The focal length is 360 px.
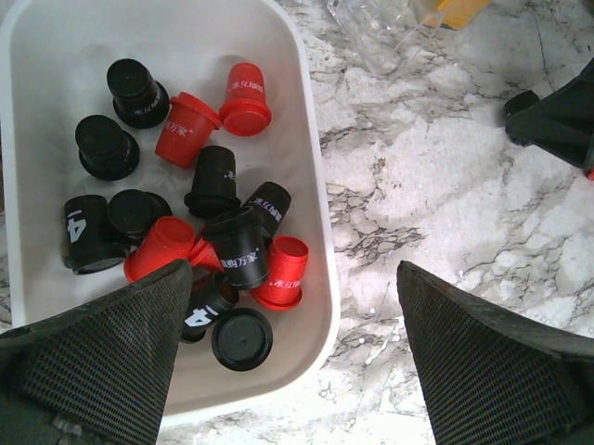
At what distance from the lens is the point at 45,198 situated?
0.201m

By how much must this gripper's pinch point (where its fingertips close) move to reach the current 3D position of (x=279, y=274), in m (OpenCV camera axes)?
(-0.004, 0.014, 0.075)

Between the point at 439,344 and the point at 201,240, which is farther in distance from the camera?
the point at 201,240

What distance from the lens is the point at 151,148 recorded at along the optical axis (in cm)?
25.1

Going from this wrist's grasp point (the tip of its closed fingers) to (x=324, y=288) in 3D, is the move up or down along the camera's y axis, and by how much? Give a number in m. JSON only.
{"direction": "down", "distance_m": 0.020}

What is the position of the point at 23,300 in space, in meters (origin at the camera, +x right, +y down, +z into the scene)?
(-0.129, 0.036, 0.170)

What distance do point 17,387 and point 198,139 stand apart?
0.645ft

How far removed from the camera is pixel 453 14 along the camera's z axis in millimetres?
309

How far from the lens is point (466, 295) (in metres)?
0.102

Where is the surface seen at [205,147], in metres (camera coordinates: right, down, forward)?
(-0.061, -0.051, 0.242)

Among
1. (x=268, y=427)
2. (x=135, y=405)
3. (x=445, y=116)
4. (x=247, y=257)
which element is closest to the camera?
(x=135, y=405)

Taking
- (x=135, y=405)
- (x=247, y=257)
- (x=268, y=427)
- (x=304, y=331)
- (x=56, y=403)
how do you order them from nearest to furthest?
(x=56, y=403) → (x=135, y=405) → (x=247, y=257) → (x=304, y=331) → (x=268, y=427)

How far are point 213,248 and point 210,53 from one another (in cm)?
14.5

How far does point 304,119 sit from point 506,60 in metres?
0.248

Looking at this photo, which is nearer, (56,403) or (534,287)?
(56,403)

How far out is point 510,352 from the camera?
0.226ft

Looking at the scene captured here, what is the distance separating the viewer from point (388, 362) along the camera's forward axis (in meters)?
0.278

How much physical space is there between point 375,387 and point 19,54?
12.09 inches

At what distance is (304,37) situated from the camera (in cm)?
29.5

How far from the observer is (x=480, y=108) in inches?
12.93

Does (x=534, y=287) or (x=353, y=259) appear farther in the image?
(x=534, y=287)

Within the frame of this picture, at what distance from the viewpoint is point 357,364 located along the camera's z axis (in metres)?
0.273

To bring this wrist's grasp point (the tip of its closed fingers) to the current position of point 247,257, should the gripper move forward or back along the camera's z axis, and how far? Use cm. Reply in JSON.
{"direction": "forward", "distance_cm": 5.5}

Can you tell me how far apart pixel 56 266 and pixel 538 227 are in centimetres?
37.9

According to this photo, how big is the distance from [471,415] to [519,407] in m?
0.022

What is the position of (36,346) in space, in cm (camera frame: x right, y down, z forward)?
(-4.7, 2.2, 6.5)

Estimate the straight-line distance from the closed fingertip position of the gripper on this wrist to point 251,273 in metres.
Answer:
0.063
